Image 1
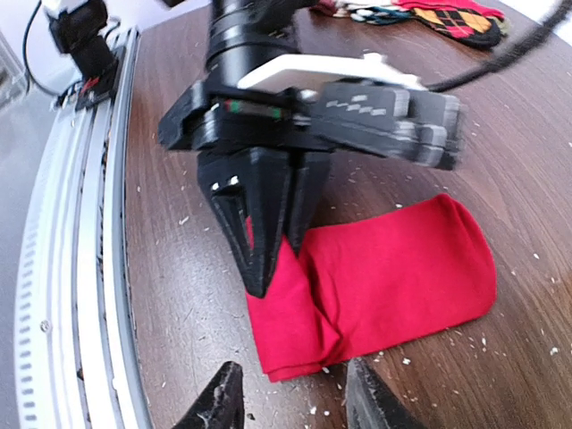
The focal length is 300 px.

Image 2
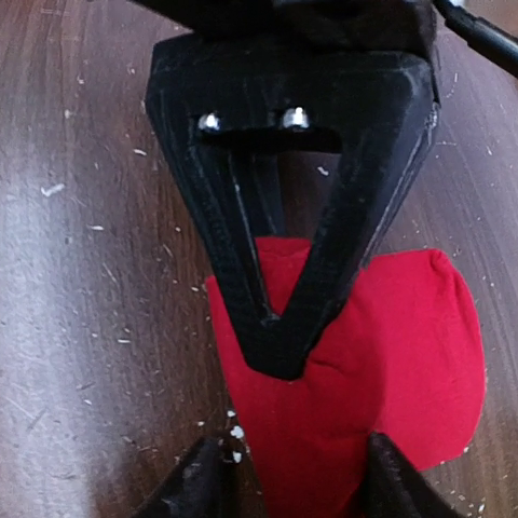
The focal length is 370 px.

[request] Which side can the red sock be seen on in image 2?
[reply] Right.
